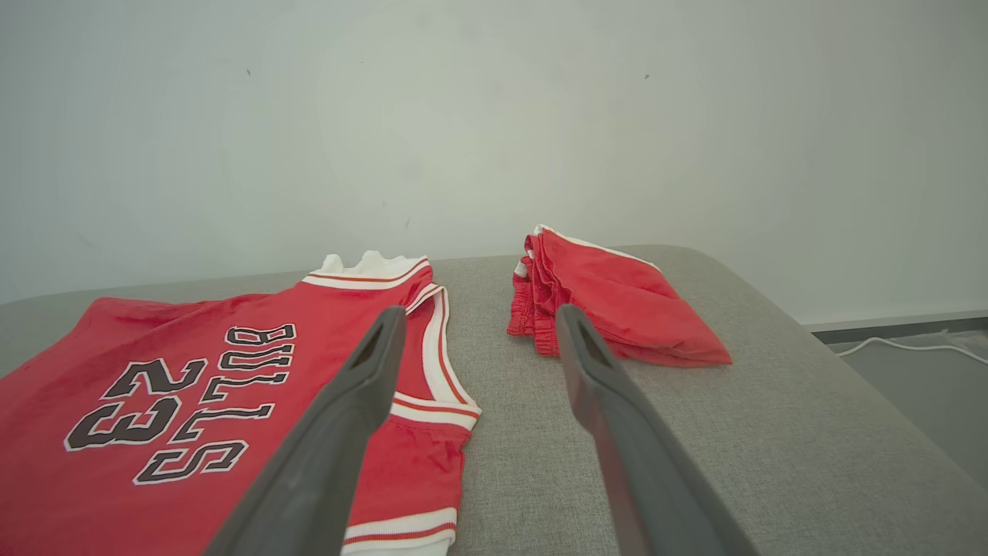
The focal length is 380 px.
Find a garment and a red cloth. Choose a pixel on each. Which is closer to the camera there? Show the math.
Garment: at (152, 410), depth ~ 27.2 cm
Red cloth: at (574, 272), depth ~ 33.4 cm
Depths: 27.2 < 33.4
Closer: garment
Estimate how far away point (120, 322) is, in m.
0.369
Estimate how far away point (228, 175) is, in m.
0.573
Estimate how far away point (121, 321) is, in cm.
36.9
